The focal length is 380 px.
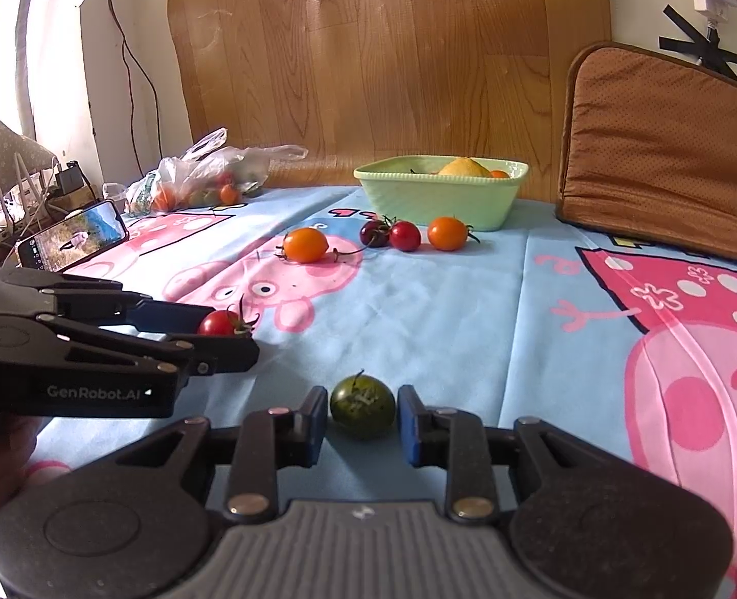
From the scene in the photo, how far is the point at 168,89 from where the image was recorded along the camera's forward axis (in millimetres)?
648

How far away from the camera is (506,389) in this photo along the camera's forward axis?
6.49 inches

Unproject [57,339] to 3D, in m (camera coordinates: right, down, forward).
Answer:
(-0.110, 0.014, 0.101)

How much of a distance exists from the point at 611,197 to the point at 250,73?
608mm

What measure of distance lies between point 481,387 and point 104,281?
21.0cm

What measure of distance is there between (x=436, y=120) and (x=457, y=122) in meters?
0.031

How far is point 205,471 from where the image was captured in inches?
2.89

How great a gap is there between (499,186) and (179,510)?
32.5 cm

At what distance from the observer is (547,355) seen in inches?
7.15

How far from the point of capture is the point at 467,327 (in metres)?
0.211

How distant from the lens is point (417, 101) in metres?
0.492

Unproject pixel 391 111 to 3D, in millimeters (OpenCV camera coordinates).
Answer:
(35, -277, 515)

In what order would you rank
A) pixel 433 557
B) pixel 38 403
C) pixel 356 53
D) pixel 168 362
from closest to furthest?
pixel 433 557
pixel 38 403
pixel 168 362
pixel 356 53

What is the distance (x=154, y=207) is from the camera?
1.734 ft

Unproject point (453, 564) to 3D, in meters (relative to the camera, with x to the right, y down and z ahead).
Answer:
(0.012, 0.037, 0.043)

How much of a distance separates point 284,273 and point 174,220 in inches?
11.67

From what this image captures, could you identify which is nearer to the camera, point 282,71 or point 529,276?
point 529,276

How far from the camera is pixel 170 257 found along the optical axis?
13.82 inches

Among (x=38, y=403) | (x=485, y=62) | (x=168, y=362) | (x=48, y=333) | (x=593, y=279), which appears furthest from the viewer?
(x=485, y=62)

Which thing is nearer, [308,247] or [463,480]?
[463,480]

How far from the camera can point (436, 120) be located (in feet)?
1.642

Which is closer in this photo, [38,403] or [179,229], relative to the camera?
[38,403]

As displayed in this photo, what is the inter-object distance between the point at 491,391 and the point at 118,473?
0.152m
